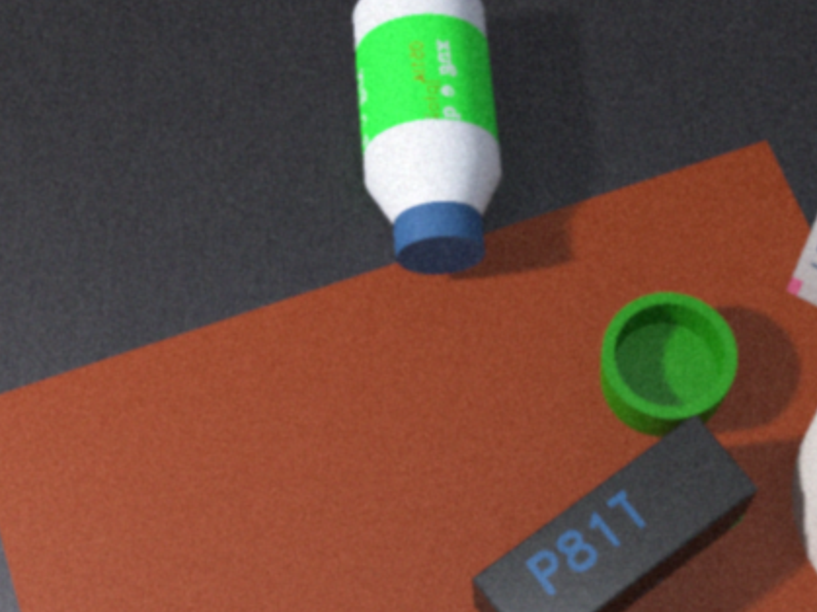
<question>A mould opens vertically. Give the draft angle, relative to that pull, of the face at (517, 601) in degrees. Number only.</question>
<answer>90</answer>
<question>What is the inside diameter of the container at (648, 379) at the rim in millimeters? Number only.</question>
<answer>37</answer>
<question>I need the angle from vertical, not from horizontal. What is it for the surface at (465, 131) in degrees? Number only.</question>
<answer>59</answer>
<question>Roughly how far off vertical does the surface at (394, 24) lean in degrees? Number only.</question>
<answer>68</answer>
